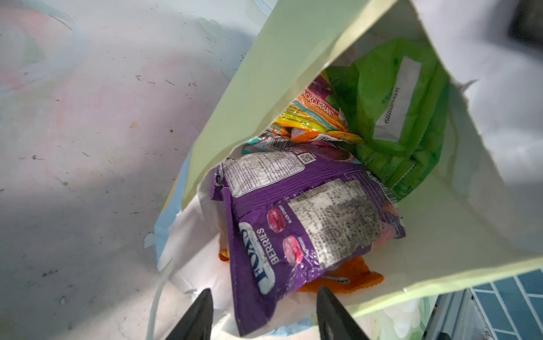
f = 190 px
What forward advance puts the fingertips level with the striped orange-yellow packet near column 312, row 117?
A) 244 mm B) 111 mm C) 1169 mm D) 534 mm
-> B
Measure how far the large green bag near column 393, row 117 sits above or below the gripper's centerline in the wrist view.
A) up by 65 mm B) down by 65 mm
-> A
How much more forward travel do the fingers need to be level with the large green bag near column 393, row 117?
A) 195 mm B) 93 mm C) 409 mm
-> B
